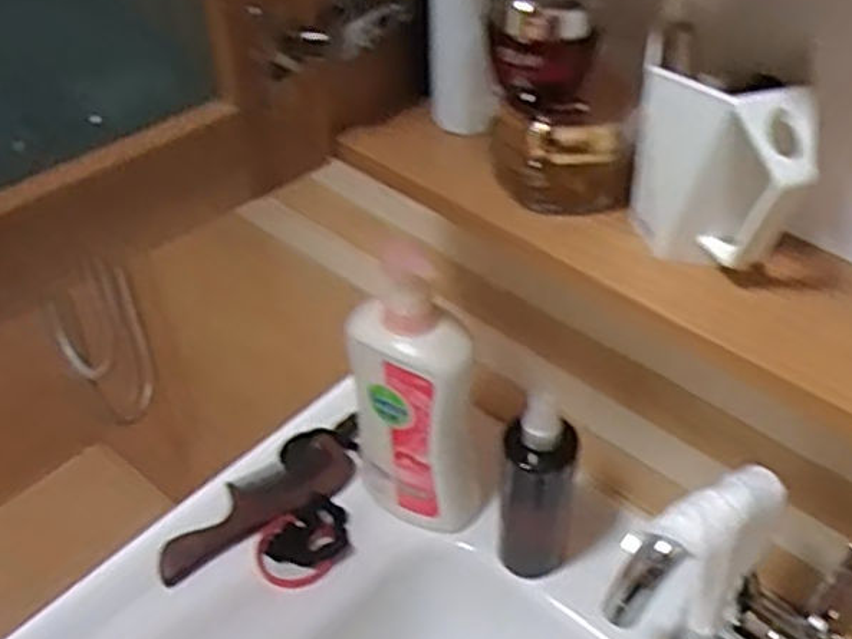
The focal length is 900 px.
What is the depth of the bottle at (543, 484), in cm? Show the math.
Endpoints: (542, 390), (533, 579)
Real size ≈ 14.6 cm
Size in pixels = √((542 − 533)² + (579 − 390)²) = 189 px
Depth = focal length × real size ÷ size in pixels = 900 × 14.6 ÷ 189 = 69.5 cm
